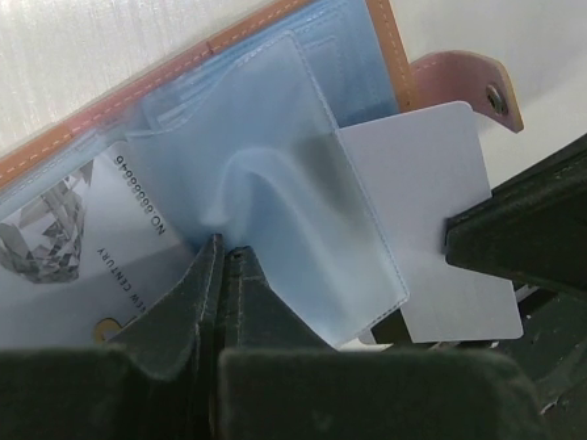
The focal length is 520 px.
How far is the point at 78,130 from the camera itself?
0.119m

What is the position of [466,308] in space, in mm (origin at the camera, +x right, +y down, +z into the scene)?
(53, 27, 162)

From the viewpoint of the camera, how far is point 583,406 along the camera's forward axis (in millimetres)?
312

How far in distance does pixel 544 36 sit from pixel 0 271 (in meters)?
0.207

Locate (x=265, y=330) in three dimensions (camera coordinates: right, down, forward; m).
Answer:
(-0.005, 0.018, 0.085)

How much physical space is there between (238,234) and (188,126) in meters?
0.033

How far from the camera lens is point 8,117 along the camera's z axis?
0.367ft

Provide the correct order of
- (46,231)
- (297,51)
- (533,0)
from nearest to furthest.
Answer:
(46,231) → (297,51) → (533,0)

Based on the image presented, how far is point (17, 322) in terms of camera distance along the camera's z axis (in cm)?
11.2

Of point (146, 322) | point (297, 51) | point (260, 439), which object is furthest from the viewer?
point (297, 51)

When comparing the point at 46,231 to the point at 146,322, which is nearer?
the point at 146,322

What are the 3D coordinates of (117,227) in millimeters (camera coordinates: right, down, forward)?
(-43, 2, 122)

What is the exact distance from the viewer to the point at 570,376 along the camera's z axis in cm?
29.5

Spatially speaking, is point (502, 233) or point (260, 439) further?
point (502, 233)

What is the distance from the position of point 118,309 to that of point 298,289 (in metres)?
0.051

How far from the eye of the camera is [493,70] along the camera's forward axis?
0.492 feet

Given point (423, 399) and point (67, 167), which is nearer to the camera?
point (423, 399)

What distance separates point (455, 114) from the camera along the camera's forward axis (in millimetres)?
127

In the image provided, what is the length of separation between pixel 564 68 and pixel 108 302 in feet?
0.662

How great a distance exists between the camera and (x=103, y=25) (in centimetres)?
11.7

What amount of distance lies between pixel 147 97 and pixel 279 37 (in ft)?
0.125

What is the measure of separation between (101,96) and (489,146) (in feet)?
0.489

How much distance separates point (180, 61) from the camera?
0.423 ft
